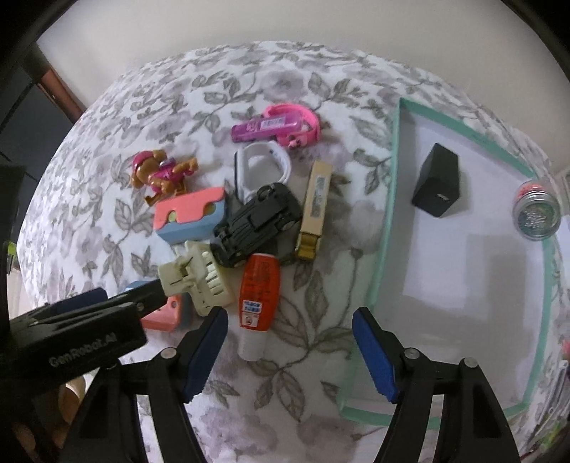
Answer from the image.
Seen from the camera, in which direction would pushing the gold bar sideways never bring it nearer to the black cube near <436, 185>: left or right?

Left.

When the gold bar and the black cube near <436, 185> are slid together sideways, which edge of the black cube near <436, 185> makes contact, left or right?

Left.

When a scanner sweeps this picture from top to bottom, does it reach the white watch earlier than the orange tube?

Yes.

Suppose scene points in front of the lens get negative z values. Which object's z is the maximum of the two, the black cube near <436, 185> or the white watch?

The black cube.

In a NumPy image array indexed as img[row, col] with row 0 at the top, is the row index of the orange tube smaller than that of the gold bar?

No.

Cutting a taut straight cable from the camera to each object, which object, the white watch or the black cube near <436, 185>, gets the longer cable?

The white watch.

